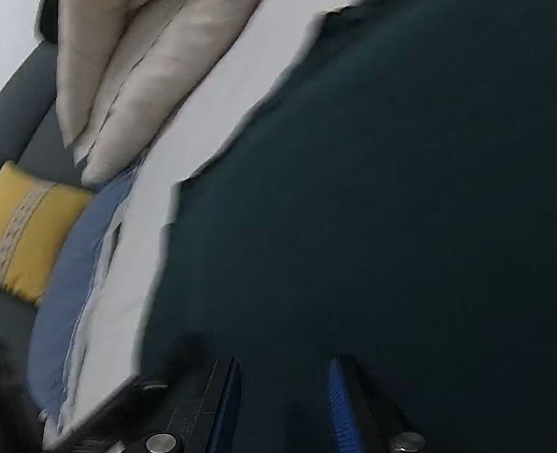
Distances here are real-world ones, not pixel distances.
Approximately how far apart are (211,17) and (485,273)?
1.830 ft

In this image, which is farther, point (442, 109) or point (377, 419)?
point (442, 109)

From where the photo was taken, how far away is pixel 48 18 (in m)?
0.769

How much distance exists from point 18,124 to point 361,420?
1781 mm

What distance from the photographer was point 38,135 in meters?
1.392

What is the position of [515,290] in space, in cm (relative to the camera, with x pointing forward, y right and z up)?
(8.7, 6.2, -1.5)

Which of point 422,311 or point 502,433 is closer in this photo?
point 502,433

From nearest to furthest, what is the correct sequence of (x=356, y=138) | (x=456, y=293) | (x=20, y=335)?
1. (x=456, y=293)
2. (x=356, y=138)
3. (x=20, y=335)

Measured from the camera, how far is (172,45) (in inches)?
22.68

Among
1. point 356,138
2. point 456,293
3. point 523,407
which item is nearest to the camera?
point 523,407

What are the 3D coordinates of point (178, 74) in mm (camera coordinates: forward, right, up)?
(610, -166, 258)

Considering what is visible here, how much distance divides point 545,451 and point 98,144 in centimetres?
92.1

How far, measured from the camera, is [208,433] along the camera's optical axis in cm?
7.9

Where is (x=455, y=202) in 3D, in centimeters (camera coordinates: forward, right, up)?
(11.2, 5.4, 0.9)

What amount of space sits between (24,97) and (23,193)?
527 mm

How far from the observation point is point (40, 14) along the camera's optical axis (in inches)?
29.87

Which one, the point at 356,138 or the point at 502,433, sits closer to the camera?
the point at 502,433

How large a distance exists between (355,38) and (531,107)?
0.130 m

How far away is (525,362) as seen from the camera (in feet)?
0.256

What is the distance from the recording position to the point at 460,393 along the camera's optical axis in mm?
88

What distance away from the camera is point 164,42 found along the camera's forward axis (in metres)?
0.592

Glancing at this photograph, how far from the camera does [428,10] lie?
0.155m

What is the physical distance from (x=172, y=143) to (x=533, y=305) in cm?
57.6
